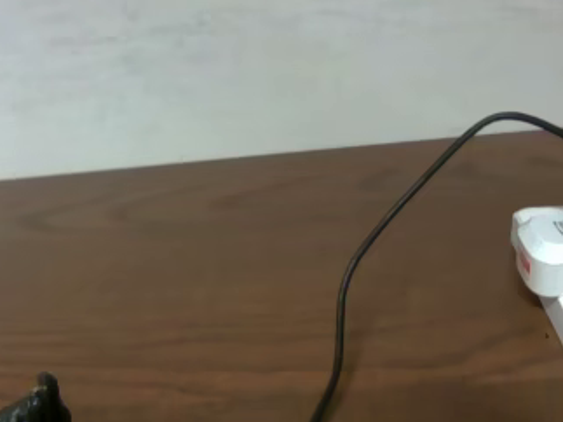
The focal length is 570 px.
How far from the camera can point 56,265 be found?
50.4 cm

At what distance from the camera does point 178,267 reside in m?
0.466

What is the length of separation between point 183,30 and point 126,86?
8.8cm

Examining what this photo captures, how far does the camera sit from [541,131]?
57.5 cm

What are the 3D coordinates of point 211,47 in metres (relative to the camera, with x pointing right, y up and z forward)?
(-0.068, 0.163, 0.586)

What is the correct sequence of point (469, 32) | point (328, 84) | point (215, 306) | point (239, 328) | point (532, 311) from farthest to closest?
point (328, 84) > point (469, 32) > point (215, 306) > point (239, 328) > point (532, 311)

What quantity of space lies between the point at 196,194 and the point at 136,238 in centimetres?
8.2

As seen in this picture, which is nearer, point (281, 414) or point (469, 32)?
point (281, 414)

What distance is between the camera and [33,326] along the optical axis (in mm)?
429

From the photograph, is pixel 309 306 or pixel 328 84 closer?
pixel 309 306

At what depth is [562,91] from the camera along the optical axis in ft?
1.871

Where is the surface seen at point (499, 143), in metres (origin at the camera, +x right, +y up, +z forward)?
(0.226, 0.070, 0.566)

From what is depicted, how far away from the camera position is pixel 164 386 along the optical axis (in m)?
0.350

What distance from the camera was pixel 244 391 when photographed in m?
0.334

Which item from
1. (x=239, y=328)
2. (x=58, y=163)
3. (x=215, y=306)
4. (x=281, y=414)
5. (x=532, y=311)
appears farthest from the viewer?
(x=58, y=163)

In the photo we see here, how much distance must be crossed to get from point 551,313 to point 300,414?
0.165 metres

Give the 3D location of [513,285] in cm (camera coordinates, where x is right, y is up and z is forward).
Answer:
(16.0, -5.1, 37.2)

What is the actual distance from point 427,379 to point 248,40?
15.46 inches

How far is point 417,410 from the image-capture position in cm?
29.7

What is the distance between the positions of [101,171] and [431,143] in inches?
14.49

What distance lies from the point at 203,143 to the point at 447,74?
0.272 metres

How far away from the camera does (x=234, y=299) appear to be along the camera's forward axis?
417mm

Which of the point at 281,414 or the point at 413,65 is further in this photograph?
the point at 413,65
